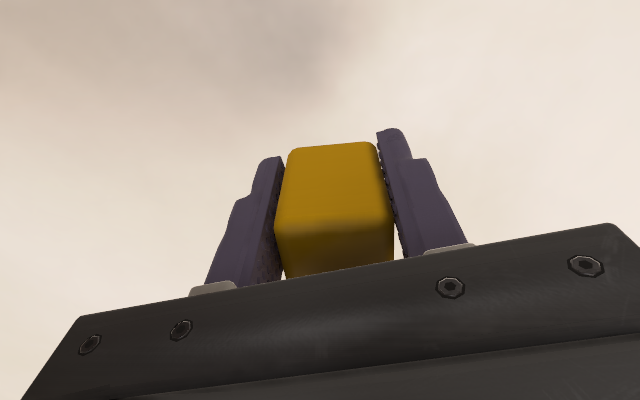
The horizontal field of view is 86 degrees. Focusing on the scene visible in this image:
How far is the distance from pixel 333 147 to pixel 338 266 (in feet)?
0.17

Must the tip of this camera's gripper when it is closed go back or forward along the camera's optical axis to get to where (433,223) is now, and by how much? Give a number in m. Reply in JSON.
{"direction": "back", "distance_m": 0.063}

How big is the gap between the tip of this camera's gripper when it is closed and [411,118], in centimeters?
9.7

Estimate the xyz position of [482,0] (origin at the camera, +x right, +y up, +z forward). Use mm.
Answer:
(88, 108, 185)

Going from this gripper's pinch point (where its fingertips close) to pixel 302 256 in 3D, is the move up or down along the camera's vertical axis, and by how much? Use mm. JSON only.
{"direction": "down", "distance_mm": 34}

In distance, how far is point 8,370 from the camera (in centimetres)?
42.0

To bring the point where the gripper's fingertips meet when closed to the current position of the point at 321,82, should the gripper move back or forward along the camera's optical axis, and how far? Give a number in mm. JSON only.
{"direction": "forward", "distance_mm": 60}

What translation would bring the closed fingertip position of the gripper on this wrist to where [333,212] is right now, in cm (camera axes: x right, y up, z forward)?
(-0.1, -2.0, -4.8)

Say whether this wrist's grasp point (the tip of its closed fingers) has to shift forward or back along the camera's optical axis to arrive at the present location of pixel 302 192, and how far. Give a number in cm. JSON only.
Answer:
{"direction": "back", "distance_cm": 3.7}

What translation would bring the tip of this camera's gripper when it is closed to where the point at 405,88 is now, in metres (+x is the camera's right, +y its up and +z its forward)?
(0.048, 0.053, 0.061)

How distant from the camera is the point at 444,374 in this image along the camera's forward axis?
46mm

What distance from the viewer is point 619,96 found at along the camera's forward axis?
0.698 feet

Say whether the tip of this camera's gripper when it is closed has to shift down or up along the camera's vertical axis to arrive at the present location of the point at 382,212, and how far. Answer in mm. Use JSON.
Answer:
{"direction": "down", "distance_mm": 20}

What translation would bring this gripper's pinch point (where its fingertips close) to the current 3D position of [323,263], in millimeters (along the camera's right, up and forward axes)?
(-4, -37, -41)

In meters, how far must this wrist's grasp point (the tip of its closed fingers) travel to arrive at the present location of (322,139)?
0.09

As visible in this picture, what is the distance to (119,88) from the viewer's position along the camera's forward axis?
0.710ft

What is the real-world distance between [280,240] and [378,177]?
0.04m

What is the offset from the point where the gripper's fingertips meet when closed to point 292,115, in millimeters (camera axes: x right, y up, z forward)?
(-24, 39, 73)

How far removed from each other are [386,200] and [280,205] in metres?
0.03

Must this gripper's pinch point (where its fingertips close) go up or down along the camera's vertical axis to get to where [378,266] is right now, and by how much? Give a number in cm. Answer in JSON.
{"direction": "down", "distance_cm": 2.9}
